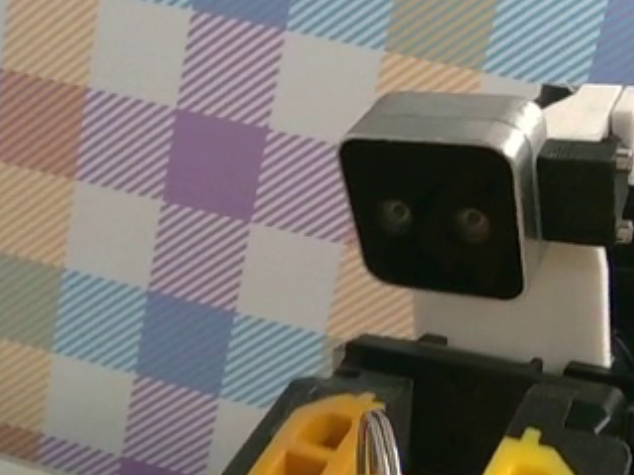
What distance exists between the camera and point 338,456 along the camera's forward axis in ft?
0.527

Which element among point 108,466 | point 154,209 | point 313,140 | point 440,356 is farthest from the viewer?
point 108,466

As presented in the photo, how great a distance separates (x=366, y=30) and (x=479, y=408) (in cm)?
54.0

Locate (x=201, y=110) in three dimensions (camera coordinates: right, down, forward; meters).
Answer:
(-0.104, -0.116, 0.722)

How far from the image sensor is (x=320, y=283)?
0.726 metres

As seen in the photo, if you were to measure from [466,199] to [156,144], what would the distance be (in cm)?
60.7

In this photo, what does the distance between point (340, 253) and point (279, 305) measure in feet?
0.256

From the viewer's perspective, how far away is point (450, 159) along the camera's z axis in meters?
0.159

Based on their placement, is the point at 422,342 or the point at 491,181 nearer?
the point at 491,181

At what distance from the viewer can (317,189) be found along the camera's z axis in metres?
0.712

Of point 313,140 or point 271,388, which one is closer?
point 313,140

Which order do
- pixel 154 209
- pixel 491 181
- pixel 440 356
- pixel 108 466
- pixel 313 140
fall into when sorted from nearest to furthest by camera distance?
pixel 491 181
pixel 440 356
pixel 313 140
pixel 154 209
pixel 108 466

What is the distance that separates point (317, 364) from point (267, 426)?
57.2cm

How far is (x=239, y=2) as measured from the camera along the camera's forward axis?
695 millimetres

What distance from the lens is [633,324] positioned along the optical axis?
0.254 metres

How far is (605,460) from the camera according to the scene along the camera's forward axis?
0.148m

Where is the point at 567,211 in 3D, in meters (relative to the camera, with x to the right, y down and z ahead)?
(0.053, -0.006, 0.162)

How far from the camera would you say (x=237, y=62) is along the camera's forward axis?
0.706 m

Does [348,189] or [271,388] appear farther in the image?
[271,388]

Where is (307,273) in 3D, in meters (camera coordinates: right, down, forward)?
(-0.008, 0.033, 0.727)

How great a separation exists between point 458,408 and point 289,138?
544mm

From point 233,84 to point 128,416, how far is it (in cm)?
34.5

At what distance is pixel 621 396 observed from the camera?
0.165 m
